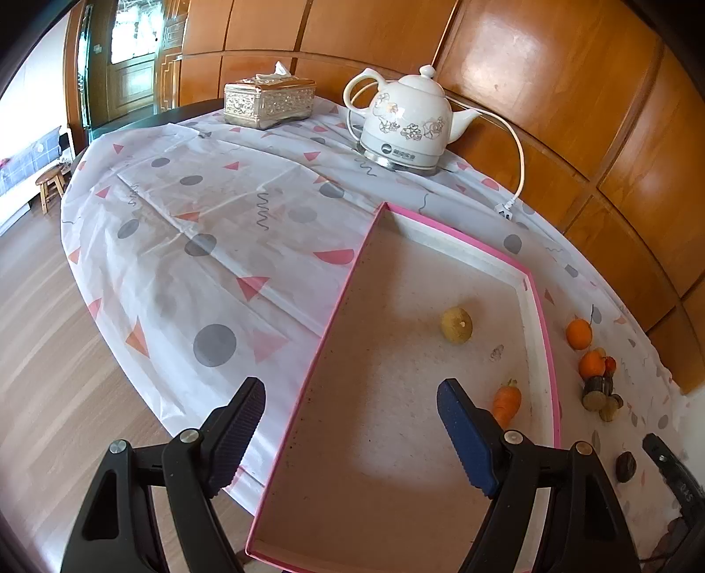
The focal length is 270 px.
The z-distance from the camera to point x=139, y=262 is 18.2 centimetres.
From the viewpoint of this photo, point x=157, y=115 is 42.5 centimetres away.
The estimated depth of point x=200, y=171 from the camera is 29.0 centimetres.
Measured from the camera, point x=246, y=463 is 13.7 centimetres away.
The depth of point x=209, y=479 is 5.4 centimetres.
